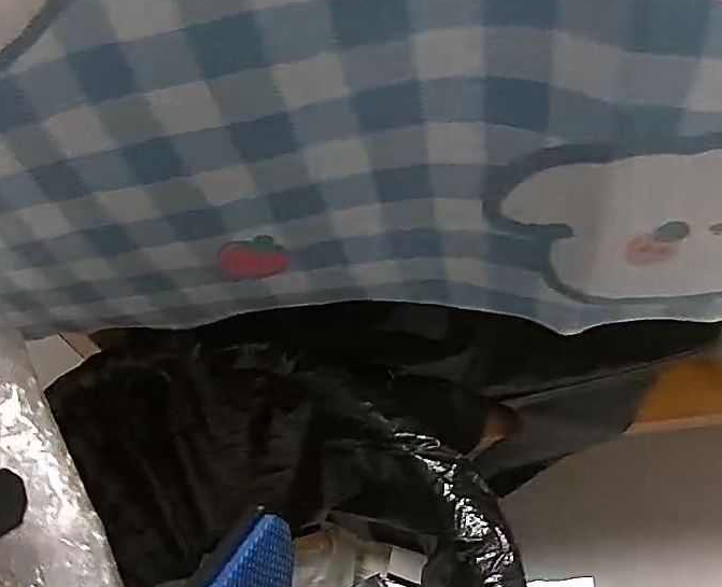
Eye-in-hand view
[request] Need the farther of pixel (215, 85) and pixel (598, 421) from the camera.
[reply] Pixel (598, 421).
[request] What's nearer the camera in this picture, pixel (560, 450) or pixel (693, 289)?
[reply] Pixel (693, 289).
[request] Need depth of pixel (368, 437) from the camera. Give it in centimetres.
[reply] 25.2 cm.
[request] Along the viewing direction, how far away is pixel (142, 343), in centimetres?
[reply] 28.5 cm.
